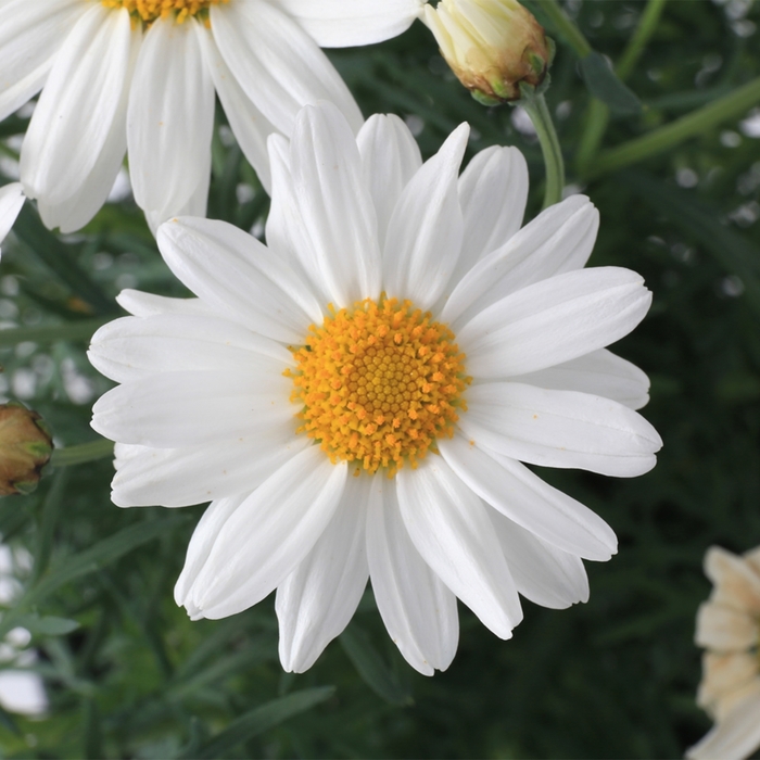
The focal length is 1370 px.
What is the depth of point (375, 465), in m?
0.120
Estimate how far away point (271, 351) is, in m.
0.119
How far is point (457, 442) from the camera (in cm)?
11.9
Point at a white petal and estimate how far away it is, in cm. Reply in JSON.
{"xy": [168, 118], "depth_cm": 12.3}
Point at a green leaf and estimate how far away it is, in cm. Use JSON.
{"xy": [263, 720], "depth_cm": 13.5}
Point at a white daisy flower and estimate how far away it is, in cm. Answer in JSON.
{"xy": [381, 391], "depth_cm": 11.9}
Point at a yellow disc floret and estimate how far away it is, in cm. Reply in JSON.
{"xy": [379, 383], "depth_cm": 11.9}
